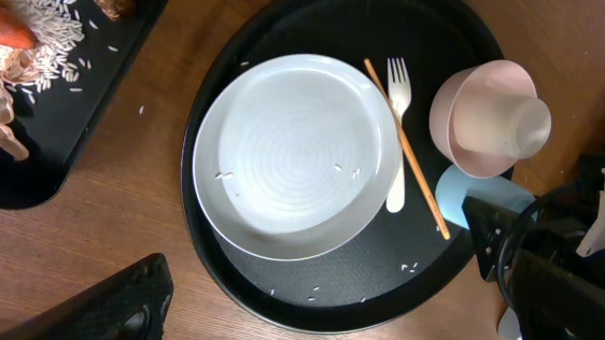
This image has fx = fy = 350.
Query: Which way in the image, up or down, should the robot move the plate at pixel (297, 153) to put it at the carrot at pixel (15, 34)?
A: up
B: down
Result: A: up
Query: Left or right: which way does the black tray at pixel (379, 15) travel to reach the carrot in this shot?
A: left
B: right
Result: A: left
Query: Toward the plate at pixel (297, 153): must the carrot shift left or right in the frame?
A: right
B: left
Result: A: right
